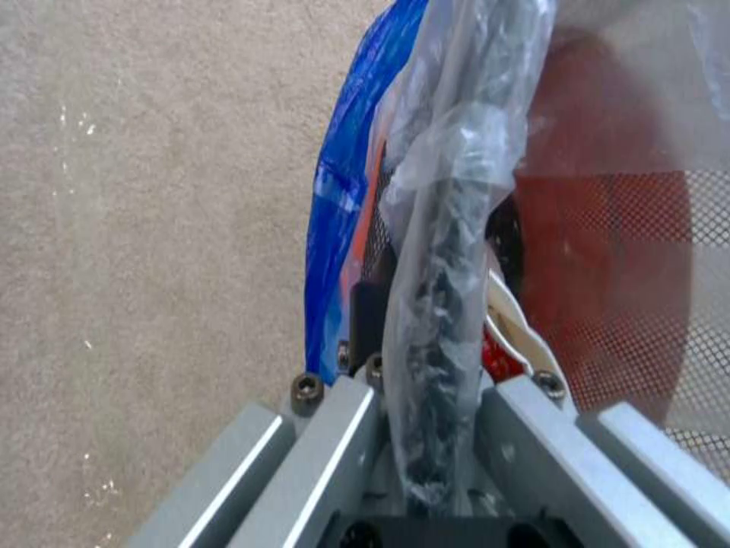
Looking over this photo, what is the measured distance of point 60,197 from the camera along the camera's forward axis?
0.374 meters

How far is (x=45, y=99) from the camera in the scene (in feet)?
1.240

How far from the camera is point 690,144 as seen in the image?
176mm

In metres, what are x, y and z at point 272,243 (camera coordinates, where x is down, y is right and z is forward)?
(-0.025, -0.108, 0.432)

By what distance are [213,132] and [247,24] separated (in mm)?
112

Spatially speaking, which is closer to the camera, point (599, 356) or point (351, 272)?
point (351, 272)

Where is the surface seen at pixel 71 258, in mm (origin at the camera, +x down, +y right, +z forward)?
(-11, -298, 372)

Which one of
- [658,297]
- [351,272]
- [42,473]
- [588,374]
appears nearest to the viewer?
[351,272]

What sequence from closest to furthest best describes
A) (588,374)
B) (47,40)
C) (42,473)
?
1. (588,374)
2. (42,473)
3. (47,40)

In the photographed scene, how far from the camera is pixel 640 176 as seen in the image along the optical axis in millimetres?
197

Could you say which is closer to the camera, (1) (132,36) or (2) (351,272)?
(2) (351,272)

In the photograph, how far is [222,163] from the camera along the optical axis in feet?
1.390

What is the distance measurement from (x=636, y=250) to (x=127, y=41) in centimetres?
49.4

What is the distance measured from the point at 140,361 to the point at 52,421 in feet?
0.273

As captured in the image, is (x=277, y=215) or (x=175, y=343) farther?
(x=277, y=215)

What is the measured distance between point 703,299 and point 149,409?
447 mm

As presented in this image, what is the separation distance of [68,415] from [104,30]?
0.305 metres

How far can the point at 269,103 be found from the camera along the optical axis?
44.7 centimetres

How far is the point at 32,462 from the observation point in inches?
13.61

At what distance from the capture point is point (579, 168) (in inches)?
8.62

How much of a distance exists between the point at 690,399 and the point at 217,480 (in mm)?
219

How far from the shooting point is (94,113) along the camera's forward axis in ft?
1.280

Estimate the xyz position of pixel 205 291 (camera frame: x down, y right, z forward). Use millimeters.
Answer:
(16, -175, 406)
